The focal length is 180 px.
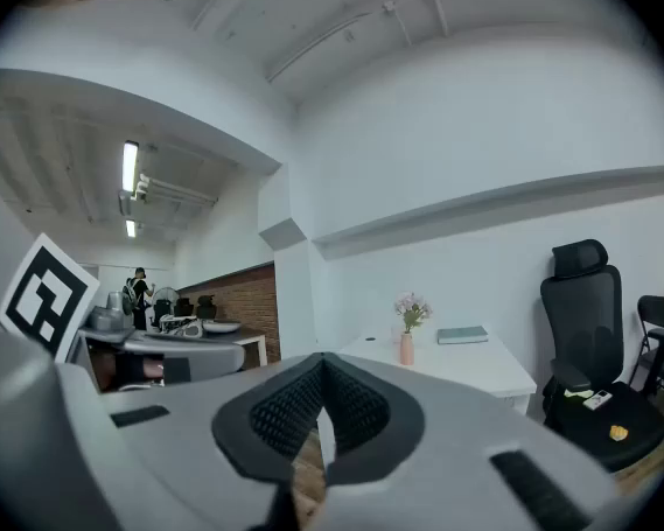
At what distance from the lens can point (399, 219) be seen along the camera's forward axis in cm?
104.7

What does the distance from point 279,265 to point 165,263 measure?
227.96 inches

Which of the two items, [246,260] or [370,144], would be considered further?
[246,260]

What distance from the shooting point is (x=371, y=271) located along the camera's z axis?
3.853ft

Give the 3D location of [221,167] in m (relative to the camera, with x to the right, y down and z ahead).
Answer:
(-1.811, -1.638, 2.385)

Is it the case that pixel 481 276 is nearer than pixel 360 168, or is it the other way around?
pixel 481 276

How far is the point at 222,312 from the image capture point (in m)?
2.425

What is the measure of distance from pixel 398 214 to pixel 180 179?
3.619 m

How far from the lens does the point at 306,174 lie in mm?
1357

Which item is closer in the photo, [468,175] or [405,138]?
[468,175]

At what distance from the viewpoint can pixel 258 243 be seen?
174.2cm

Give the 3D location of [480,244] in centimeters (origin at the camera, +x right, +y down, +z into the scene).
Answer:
(82.2, -11.8, 81.9)

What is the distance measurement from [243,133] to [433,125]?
127.6 centimetres

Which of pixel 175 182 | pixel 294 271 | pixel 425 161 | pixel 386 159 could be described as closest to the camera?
pixel 425 161

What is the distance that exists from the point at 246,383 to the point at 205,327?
5.594ft

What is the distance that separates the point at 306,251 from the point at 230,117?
1.163 metres

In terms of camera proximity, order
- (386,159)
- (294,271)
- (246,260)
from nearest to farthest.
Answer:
1. (386,159)
2. (294,271)
3. (246,260)

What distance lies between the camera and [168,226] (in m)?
3.706

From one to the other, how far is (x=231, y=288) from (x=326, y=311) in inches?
66.84

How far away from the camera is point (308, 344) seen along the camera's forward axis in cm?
118.1

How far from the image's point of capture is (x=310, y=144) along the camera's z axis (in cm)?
136.3

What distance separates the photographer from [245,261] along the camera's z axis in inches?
73.28

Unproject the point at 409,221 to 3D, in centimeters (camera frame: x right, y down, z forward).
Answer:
(48.7, -28.0, 105.3)
